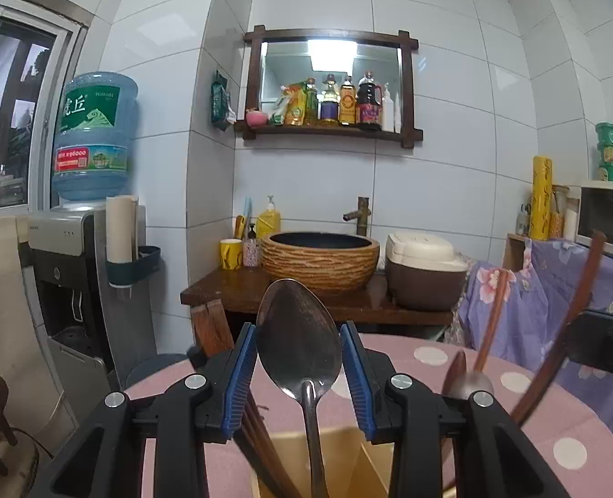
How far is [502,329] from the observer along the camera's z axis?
62.3 cm

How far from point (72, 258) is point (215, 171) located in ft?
1.94

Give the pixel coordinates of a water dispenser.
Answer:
(85, 249)

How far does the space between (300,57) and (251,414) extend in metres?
1.31

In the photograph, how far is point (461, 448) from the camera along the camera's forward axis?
0.06 metres

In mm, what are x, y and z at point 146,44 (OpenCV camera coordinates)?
(-569, -747, 676)

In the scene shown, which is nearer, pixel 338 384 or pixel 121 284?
pixel 338 384

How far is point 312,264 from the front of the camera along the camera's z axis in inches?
29.05

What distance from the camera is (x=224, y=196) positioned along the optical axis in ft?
3.51

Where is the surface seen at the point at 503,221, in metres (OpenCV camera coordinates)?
(0.928, -0.139, 1.074)

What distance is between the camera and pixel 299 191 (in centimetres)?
113.3

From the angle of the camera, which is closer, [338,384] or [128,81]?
[338,384]

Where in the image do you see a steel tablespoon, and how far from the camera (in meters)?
(299, 340), 0.114 meters

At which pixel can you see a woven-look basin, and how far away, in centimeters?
(320,260), 73.3 centimeters

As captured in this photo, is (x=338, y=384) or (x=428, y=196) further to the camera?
(x=428, y=196)

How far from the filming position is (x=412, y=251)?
671mm

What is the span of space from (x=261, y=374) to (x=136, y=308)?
0.58m

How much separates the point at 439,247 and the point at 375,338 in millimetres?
293

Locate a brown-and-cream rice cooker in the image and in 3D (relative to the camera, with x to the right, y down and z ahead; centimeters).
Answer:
[426, 271], at (30.1, 5.6, 65.3)

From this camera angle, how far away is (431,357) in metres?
0.47

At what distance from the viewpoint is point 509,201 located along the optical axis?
1053 mm
